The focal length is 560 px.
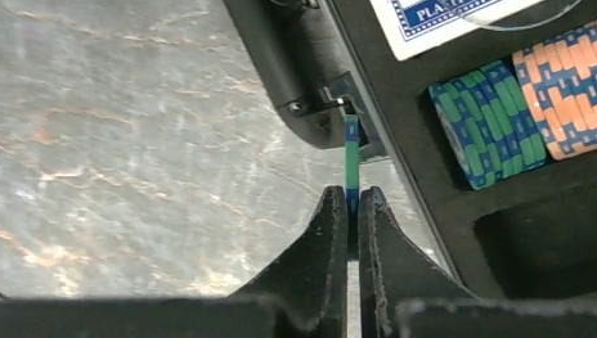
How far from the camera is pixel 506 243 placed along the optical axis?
8.55 inches

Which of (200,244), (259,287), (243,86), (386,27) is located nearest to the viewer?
(259,287)

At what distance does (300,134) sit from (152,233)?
0.133 metres

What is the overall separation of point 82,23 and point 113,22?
21 mm

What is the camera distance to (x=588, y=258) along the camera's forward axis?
213 mm

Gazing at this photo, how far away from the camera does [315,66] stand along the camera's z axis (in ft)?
0.866

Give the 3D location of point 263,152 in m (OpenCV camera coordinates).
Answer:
(-0.017, -0.009, 0.292)

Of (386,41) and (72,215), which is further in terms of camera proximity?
(72,215)

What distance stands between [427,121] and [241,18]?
0.101 metres

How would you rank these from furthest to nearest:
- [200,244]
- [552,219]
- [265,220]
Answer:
1. [200,244]
2. [265,220]
3. [552,219]

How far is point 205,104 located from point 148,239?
0.097m

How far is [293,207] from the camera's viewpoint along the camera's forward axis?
0.296 meters

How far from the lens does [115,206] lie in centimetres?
34.6

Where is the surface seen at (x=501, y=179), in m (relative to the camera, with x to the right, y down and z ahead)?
(0.070, 0.004, 0.187)

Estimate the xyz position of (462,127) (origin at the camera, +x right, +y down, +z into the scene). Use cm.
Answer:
(5.3, -1.3, 17.5)

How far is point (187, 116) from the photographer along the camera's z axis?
0.997ft

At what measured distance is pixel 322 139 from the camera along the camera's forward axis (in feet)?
0.791

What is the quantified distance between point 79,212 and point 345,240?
0.293 m

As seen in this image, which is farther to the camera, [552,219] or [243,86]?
[243,86]

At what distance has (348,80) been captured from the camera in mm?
206

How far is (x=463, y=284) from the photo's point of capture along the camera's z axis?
0.700 feet

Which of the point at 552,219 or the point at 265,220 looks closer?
the point at 552,219

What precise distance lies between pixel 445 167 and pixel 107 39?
0.665 feet
